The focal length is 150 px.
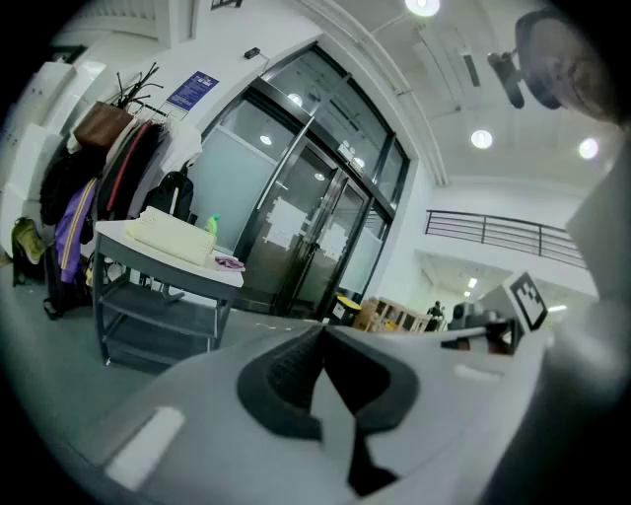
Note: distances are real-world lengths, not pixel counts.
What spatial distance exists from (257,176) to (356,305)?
2.653 metres

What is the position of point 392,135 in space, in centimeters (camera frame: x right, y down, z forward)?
(177.0, -284.1, 286.5)

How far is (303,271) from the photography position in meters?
2.163

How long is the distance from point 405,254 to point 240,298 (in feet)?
11.934

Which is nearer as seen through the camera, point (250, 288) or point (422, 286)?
point (250, 288)

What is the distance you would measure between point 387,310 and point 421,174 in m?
3.877

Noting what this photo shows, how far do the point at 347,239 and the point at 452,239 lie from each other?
3077mm

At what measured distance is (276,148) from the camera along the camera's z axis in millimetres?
1687

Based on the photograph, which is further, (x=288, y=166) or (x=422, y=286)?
(x=422, y=286)

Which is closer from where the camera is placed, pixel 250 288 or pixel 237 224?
pixel 237 224

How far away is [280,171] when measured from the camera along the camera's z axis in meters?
1.656

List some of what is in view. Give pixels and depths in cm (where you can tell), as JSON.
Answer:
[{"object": "pale basket-like box", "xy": [175, 238]}, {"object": "green bottle", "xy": [212, 226], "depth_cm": 73.9}, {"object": "white table", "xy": [163, 267]}]

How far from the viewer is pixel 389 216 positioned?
318.7 centimetres

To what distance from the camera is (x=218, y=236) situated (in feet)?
4.920

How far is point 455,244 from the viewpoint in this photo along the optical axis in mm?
3079

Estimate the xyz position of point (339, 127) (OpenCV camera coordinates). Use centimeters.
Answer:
(34.4, -220.5, 217.5)

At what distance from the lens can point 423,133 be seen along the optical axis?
2.694 metres

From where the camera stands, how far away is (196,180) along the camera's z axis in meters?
1.236
